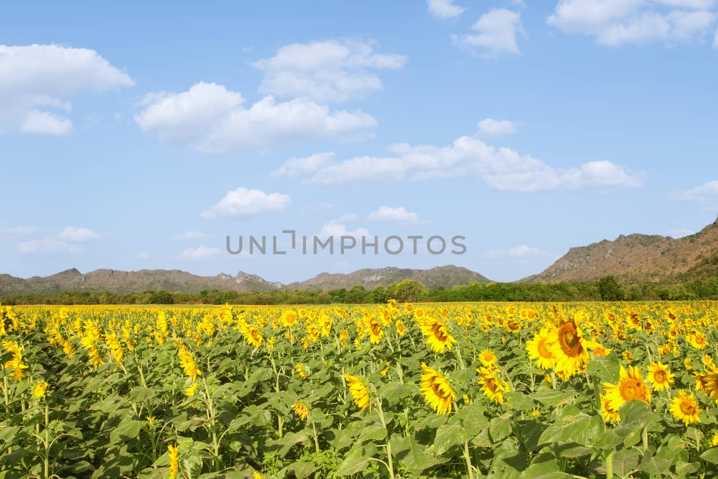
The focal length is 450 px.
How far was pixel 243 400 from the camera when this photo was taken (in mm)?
5667

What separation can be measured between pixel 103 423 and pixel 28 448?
1.68 metres

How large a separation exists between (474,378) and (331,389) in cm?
151

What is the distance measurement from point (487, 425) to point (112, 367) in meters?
4.18

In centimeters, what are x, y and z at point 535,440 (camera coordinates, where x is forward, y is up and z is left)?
(211, -93, -82)

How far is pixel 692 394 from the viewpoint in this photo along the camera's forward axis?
4145 millimetres

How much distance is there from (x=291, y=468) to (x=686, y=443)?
3238 millimetres

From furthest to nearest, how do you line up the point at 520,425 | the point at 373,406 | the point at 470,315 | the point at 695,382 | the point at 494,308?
the point at 494,308 → the point at 470,315 → the point at 695,382 → the point at 373,406 → the point at 520,425

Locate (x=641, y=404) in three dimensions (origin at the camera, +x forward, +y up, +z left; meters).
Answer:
(1.74, -0.63, -1.07)

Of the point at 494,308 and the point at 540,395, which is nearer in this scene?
the point at 540,395

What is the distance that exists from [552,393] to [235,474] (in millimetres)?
2362

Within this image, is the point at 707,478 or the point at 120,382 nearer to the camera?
the point at 707,478

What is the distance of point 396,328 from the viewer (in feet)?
17.8

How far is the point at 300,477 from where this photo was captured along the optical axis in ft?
13.5

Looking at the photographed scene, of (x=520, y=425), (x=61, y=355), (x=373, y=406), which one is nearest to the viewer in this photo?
(x=520, y=425)

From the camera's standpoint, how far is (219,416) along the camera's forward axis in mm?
4025

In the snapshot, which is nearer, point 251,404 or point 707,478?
point 707,478

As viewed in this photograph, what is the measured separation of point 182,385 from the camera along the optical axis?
14.4 ft

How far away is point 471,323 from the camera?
1016 cm

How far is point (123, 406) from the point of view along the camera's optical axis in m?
4.66

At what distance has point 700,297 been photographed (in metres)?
42.2

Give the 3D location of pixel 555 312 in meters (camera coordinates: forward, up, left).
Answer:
(2.22, -0.36, -0.95)

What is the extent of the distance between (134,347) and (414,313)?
3413mm
